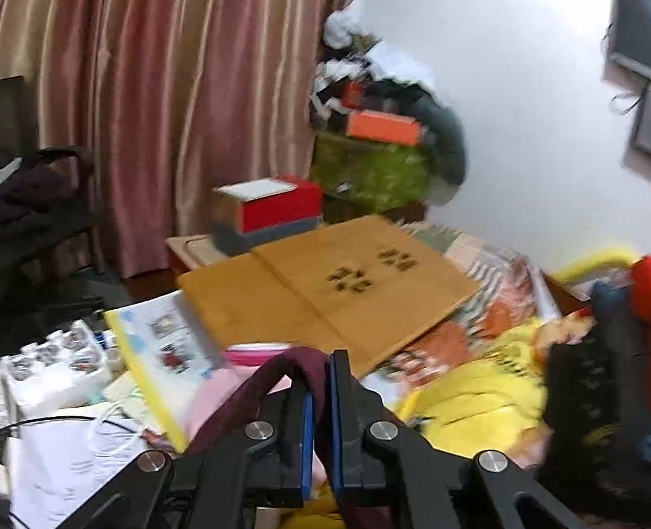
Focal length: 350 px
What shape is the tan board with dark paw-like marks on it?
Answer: It is a flat rectangle.
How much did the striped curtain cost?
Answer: Can't tell from the photo.
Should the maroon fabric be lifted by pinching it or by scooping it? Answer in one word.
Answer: Pinching
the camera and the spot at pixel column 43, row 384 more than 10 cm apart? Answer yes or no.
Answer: yes
